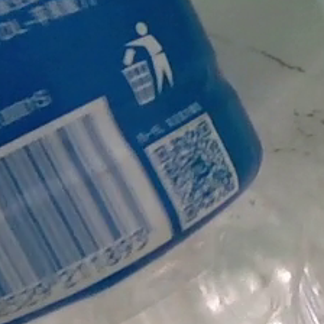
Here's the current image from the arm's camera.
please estimate depth for the point at (265, 294)
Answer in a sentence. Answer: It's roughly 12.7 cm from the lens.
Which object lies further away from the lens, the point at (317, 71) or the point at (99, 268)? Tell me briefly. Answer: Farther: the point at (317, 71)
closer one? the point at (8, 129) / the point at (240, 226)
Tell me briefly. Answer: The point at (8, 129), I think.
Along the viewing direction, how far away is the point at (314, 323)? Tell me briefly. Answer: About 12.7 cm from the camera.
What is the depth value of the point at (148, 285)? Tell me briefly. Answer: Close to 12.4 cm.
Distance of the point at (8, 129) relative to the point at (265, 294)? Tell me briefly. Answer: Estimated: 8.1 cm.
